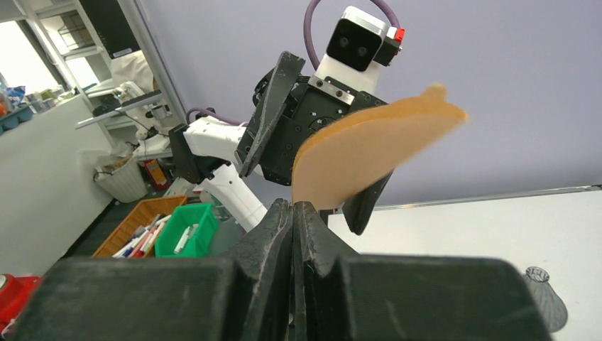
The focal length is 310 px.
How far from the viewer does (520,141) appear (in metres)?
0.745

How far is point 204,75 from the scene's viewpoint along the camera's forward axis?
73.2cm

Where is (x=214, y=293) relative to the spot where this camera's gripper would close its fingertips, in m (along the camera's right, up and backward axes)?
(-0.008, 0.003, 0.112)

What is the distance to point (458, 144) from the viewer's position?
0.767 metres

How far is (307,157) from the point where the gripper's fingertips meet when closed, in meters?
0.028

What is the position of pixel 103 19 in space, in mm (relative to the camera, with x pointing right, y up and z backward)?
(-542, 414, -840)

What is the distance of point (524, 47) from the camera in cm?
62.5

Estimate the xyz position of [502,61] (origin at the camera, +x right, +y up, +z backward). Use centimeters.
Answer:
(43.3, 22.8, -64.4)

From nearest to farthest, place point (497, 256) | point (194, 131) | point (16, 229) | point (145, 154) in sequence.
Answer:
point (194, 131) < point (497, 256) < point (145, 154) < point (16, 229)

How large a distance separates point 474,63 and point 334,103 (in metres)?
0.536

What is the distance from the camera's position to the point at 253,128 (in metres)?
0.263

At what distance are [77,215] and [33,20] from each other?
1.500 m

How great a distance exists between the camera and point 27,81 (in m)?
2.366

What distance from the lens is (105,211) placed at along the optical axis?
2.670m

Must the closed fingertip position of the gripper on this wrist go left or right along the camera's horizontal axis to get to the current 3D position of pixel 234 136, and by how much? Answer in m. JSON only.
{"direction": "left", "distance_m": 0.096}

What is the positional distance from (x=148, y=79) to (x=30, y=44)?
1.981m

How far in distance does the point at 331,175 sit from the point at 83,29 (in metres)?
3.073

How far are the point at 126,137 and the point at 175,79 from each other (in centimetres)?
243.0

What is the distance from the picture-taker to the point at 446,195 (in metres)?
0.859

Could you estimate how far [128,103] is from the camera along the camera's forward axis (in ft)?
2.990

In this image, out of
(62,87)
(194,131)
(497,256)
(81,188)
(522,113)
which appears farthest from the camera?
(62,87)

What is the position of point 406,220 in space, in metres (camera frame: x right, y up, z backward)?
(0.280, -0.134, -0.794)

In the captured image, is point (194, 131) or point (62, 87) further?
point (62, 87)

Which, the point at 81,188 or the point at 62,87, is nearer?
the point at 81,188

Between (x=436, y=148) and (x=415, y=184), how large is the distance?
0.123m

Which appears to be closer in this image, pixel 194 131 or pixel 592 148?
pixel 194 131

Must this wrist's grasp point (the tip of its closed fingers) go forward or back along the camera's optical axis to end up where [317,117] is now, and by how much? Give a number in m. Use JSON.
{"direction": "forward", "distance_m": 0.128}
